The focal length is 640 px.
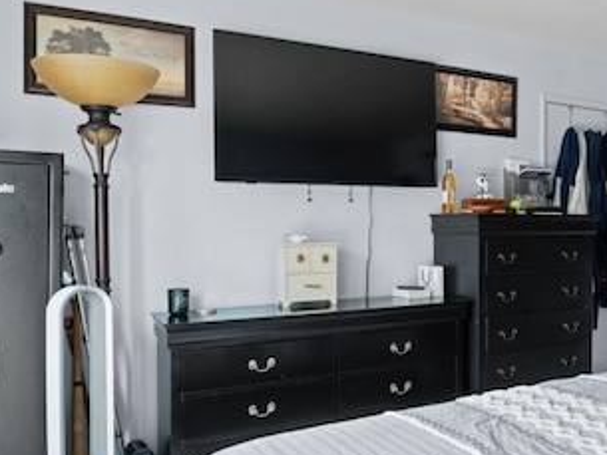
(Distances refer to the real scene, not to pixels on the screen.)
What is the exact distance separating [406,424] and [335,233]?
1.85m

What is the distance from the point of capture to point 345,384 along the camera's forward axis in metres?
2.87

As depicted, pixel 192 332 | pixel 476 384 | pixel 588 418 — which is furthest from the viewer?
pixel 476 384

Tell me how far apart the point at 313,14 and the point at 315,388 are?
1.89 metres

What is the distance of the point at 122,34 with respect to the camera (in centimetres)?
303

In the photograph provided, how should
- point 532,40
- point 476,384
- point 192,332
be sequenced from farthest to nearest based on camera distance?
1. point 532,40
2. point 476,384
3. point 192,332

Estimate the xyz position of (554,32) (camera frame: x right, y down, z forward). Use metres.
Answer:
(1.52, -1.18, 3.74)

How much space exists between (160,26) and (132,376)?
158 centimetres

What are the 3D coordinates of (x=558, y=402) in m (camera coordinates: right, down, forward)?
(0.73, 0.50, 1.71)

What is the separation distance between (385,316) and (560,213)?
1363 mm

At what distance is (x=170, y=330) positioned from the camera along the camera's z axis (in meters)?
2.59

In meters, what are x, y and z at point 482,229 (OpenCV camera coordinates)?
(0.92, 0.01, 3.16)

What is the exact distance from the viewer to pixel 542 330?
3.28m

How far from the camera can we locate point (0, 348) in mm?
2391

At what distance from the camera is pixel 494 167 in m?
3.82

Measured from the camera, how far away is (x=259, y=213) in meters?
3.23

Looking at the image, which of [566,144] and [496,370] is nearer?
[496,370]

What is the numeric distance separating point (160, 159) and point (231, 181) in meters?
0.33

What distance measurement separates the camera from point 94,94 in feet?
8.04

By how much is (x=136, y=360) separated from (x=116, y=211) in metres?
0.67

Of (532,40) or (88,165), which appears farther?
(532,40)

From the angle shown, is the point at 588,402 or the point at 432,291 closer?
the point at 588,402

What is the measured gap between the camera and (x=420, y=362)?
120 inches
